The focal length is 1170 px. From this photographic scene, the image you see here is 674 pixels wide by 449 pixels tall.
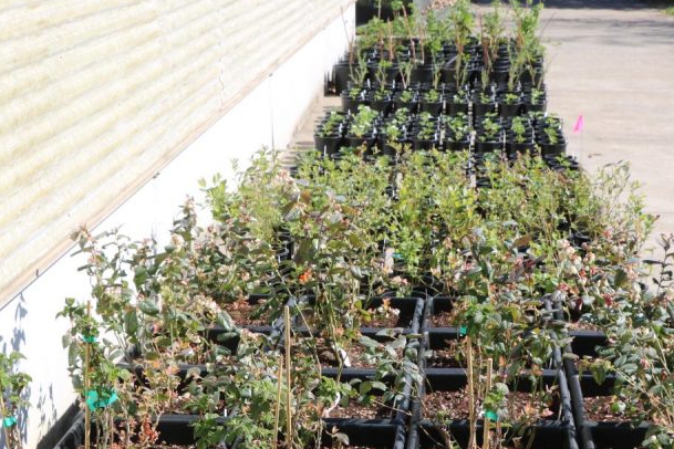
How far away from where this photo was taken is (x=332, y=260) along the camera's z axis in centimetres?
403

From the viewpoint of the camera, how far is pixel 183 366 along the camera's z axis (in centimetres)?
390

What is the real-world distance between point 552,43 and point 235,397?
13.6 meters

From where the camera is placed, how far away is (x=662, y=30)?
17920 mm

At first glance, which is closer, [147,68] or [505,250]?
[505,250]

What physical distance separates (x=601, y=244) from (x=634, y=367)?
47.3 inches

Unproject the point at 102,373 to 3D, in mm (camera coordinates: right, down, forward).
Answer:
(-601, 382, 3014)

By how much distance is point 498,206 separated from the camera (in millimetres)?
5410

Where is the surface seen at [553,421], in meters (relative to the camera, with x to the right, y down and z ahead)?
(0.67, 0.61, 3.58)

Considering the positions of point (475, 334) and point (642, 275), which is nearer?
point (475, 334)

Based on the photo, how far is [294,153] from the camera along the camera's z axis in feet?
25.3

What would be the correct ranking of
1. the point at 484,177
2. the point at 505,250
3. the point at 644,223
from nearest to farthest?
the point at 505,250 → the point at 644,223 → the point at 484,177

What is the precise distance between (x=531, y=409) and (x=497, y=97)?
643 centimetres

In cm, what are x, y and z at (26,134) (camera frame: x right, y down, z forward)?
(-91, -26, 347)

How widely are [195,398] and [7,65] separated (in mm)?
1066

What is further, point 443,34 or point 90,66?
point 443,34

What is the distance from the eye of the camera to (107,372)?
9.78 ft

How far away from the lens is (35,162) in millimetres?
3548

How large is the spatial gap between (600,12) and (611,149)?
12.6 metres

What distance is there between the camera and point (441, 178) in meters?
5.70

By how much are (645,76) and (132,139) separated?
9.55m

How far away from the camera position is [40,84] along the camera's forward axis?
11.7 feet

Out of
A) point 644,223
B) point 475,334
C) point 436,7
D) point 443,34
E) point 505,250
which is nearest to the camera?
point 475,334
